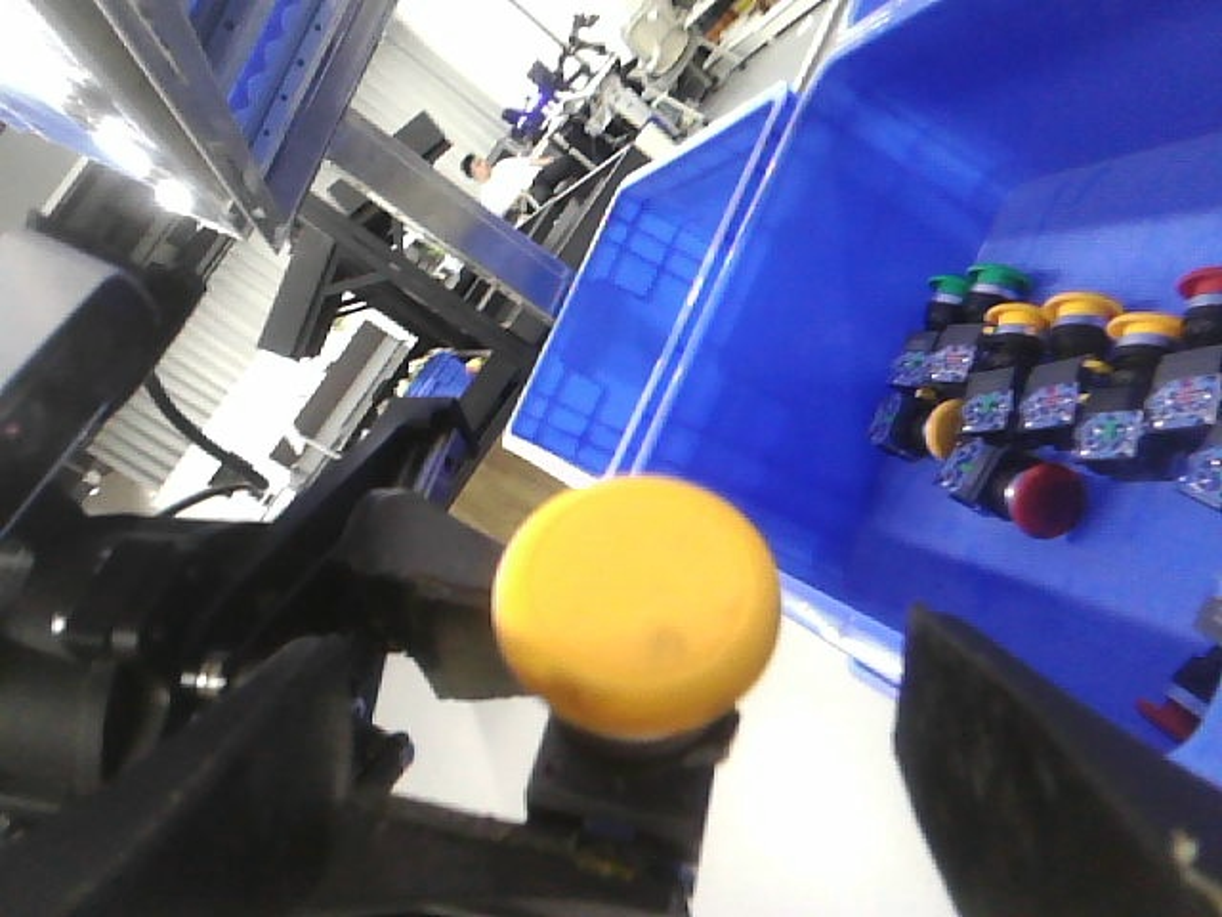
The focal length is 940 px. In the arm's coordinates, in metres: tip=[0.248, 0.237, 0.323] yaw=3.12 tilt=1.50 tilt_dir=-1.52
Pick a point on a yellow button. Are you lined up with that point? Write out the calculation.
Yellow button: at (638, 587)
Spot straight below the gripper: (629, 695)
Error right in the picture ≈ 0.008 m
Error up in the picture ≈ 0.010 m
Picture right, in the arm's axes = (cos(yaw), sin(yaw)) = (cos(3.12), sin(3.12)) = (-1.000, 0.022)
Picture up, in the arm's axes = (-sin(yaw), cos(yaw)) = (-0.022, -1.000)
Move = error right × picture right + error up × picture up = 0.008 × (-1.000, 0.022) + 0.010 × (-0.022, -1.000) = (-0.008, -0.010) m
Target = tip + move = (0.248, 0.237) + (-0.008, -0.010) = (0.240, 0.227) m
Length of the move = √((-0.008)² + (-0.010)²) = 0.013 m
Lined up (within 0.02 m)? 0.013 < 0.02, so yes
